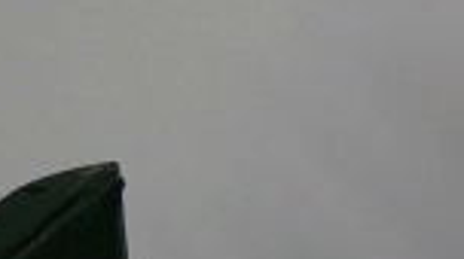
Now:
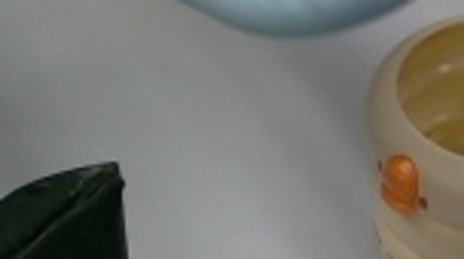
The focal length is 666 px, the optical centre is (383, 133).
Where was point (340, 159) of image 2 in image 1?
out of view
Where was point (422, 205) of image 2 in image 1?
out of view
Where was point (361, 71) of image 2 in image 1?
out of view
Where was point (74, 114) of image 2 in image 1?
out of view
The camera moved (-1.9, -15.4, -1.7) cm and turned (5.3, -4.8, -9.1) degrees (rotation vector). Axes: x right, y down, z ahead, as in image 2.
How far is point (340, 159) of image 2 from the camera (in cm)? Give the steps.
In image 1: out of view, so can't triangulate
Depth by eye ≈ 35.5 cm
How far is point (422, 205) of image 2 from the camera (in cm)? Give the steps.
In image 1: out of view, so can't triangulate
Depth by eye ≈ 23.5 cm
